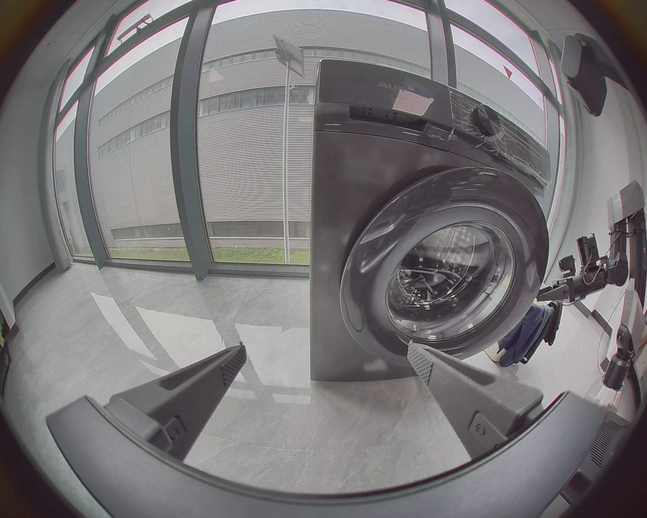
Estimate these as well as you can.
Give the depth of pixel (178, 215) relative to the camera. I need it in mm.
971 millimeters

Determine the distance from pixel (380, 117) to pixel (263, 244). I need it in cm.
103.8 centimeters

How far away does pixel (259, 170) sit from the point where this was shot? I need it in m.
0.900 meters

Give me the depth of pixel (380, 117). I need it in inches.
8.0 inches

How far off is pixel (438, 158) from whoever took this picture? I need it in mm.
226 millimeters

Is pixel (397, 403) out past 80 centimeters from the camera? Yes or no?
No

